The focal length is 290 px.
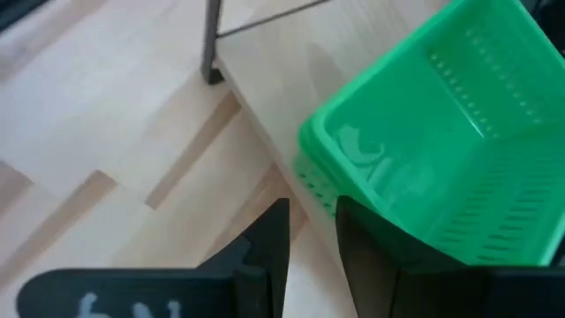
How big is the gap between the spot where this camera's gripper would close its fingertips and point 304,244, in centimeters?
11.1

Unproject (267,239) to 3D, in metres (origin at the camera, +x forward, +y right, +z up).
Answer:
(0.070, -0.004, -0.019)

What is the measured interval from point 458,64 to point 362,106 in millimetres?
98

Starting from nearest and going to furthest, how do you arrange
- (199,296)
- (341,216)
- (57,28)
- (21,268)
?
1. (199,296)
2. (341,216)
3. (21,268)
4. (57,28)

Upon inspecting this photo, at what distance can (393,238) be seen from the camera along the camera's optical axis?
71 mm

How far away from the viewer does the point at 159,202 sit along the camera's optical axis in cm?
18.9

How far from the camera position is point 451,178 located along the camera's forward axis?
0.747ft

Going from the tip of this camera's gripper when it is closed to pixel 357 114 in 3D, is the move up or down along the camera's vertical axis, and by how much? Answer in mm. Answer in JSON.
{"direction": "up", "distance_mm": 52}

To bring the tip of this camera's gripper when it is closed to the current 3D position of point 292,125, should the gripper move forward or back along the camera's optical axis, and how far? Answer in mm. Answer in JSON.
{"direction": "forward", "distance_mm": 74}

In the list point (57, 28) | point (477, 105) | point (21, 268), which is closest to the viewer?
point (21, 268)

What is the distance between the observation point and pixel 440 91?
0.787ft

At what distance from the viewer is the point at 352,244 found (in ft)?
0.276

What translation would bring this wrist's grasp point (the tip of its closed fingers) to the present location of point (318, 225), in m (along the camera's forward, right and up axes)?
(0.071, 0.011, -0.022)

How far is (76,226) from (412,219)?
0.223 m

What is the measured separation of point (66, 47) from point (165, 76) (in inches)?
2.56

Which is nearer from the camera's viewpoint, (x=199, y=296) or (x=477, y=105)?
(x=199, y=296)

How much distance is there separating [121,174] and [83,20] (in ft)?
0.374

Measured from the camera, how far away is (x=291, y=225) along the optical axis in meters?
0.212

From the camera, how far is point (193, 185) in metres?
0.198

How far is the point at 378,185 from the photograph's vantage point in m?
0.203

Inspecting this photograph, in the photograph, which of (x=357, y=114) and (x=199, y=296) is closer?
(x=199, y=296)

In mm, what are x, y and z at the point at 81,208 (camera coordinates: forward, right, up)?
(175, -125, -29)

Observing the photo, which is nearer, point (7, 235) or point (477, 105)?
point (7, 235)

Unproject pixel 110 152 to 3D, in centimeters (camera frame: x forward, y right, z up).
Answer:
(18.7, -11.4, 0.5)

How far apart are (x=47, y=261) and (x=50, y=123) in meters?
0.084

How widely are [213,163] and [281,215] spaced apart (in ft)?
0.426

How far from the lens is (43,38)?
18.9 centimetres
